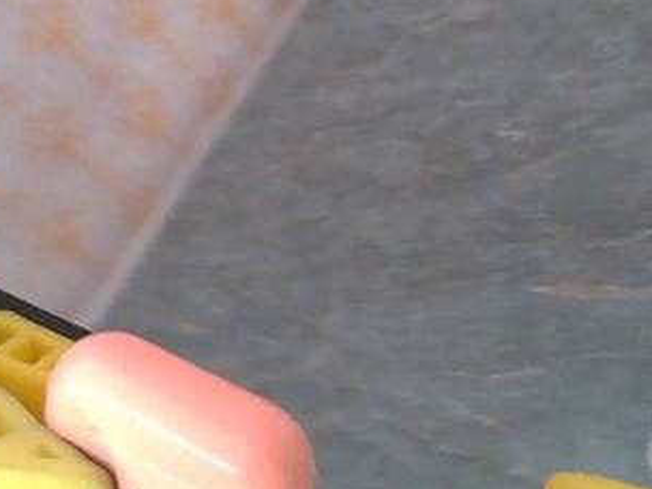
What's the distance to the surface at (219,410) from the camera position, in cm? approx. 16.0 cm
Depth reading at the surface at (185,219), in cm? approx. 71.0 cm
distance from camera to the surface at (588,367), in cm? approx. 43.7 cm
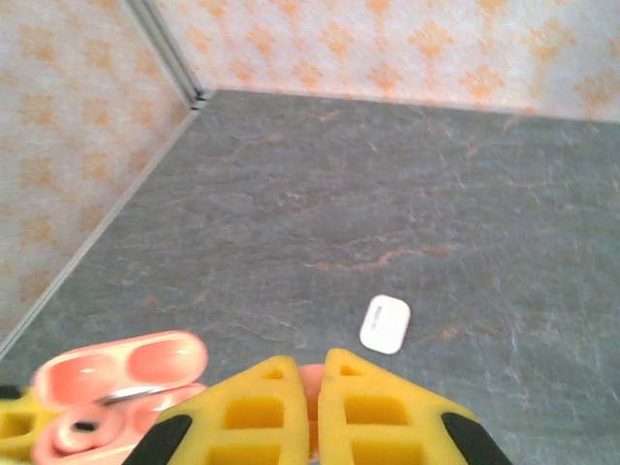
What's the distance to the surface at (457,154) from the camera position, in cm? approx. 52.1 cm
Depth reading at the surface at (146,120), in cm? approx. 74.7 cm
distance from camera to the surface at (338,216), in cm? approx. 51.2 cm
